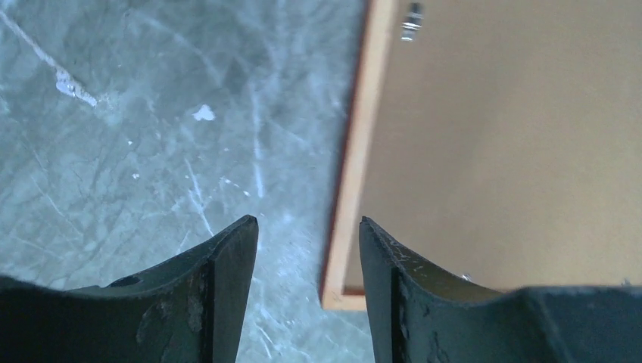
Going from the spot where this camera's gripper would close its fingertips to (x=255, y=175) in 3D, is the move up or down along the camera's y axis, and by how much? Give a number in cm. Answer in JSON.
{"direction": "up", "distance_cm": 2.4}

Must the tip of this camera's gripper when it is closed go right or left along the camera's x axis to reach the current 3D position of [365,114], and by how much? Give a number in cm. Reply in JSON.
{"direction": "right", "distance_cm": 3.6}

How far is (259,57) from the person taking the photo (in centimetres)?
21.2

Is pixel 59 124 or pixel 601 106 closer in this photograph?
pixel 59 124

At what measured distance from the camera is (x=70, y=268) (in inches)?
9.12

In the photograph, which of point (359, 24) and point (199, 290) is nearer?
point (199, 290)

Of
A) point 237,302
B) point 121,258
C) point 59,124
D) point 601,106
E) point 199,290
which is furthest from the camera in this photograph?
point 601,106

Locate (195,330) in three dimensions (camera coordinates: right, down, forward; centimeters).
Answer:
(-2.9, 3.4, 7.6)

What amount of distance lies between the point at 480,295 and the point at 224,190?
0.198m

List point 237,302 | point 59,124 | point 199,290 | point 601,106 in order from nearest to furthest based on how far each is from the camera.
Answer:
point 199,290 → point 237,302 → point 59,124 → point 601,106

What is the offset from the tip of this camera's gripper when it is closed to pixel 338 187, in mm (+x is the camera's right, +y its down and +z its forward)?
(20, -14, 98)

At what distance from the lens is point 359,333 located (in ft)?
0.961

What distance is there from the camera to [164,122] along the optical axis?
21.4cm

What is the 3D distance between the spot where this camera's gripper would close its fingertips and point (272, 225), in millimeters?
104

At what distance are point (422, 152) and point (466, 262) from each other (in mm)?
112

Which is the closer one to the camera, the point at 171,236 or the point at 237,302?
the point at 237,302

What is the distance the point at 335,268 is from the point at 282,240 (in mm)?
45

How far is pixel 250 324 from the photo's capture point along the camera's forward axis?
270 millimetres

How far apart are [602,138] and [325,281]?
0.256 meters

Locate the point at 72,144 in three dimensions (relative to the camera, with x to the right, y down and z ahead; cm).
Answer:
(-16.0, -2.6, 20.8)

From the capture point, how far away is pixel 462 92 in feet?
0.781

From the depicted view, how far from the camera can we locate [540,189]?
27.0cm

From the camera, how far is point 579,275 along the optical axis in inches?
12.07

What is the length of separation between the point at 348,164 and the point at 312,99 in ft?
0.169

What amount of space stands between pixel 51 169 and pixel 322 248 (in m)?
0.194

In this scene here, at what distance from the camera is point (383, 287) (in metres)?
0.091

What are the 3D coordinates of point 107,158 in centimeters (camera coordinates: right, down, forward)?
(-14.0, -1.7, 21.4)
